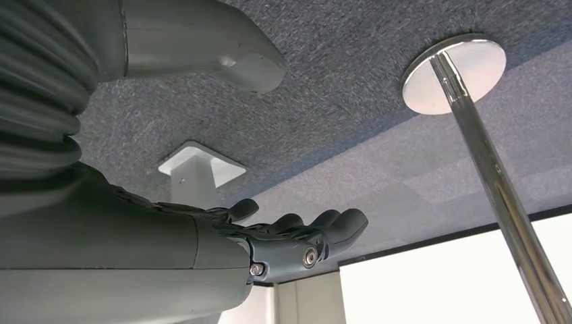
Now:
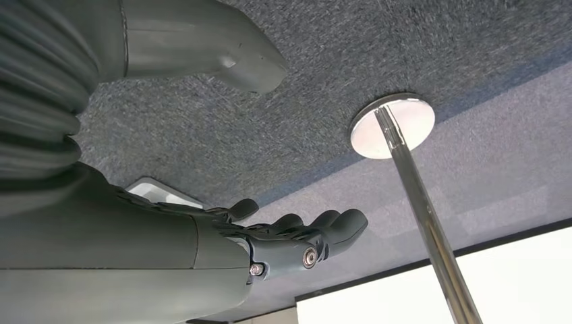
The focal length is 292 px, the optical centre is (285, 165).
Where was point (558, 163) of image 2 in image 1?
out of view
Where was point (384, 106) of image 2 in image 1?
[442, 52]
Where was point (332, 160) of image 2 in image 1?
[381, 118]
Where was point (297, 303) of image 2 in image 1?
[340, 268]
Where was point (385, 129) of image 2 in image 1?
[443, 80]
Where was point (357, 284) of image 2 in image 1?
[402, 251]
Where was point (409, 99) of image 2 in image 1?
[475, 41]
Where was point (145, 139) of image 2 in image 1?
[187, 101]
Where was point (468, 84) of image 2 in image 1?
[555, 15]
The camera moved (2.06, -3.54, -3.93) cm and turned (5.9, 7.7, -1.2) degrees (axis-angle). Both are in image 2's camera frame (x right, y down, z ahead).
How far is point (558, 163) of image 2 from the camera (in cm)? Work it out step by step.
In image 1: out of view, so can't triangulate
Depth ≈ 136.9 cm
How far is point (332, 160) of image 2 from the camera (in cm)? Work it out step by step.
In image 1: (381, 118)
Lens distortion: small
Corrected for the turn = (381, 118) rotated by (-5.9, -7.7, 1.2) degrees = (339, 151)
Disparity in y = 151 - 160 = -9 px, too small to triangulate
Depth ≈ 115.3 cm
